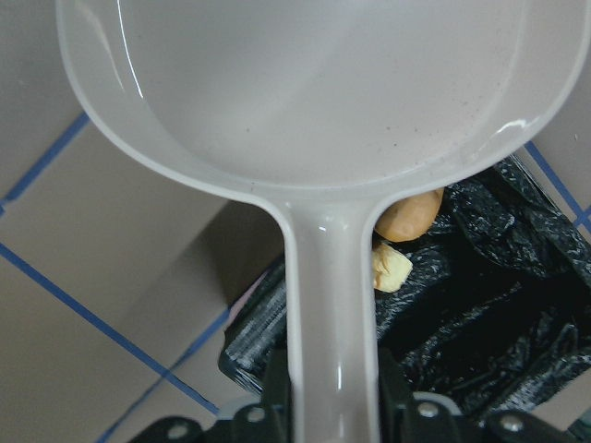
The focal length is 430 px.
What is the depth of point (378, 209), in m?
0.151
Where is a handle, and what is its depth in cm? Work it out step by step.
Position in the image: (331, 306)
Opposite edges: (288, 324), (374, 321)
Apparent size = sqrt((374 - 288)**2 + (324 - 321)**2) = 86 px
Real size ~ 2.8 cm
Depth = focal length * real size / apparent size = 430 * 2.8 / 86 = 14.0 cm
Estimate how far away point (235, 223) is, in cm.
45.6
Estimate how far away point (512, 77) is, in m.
0.192
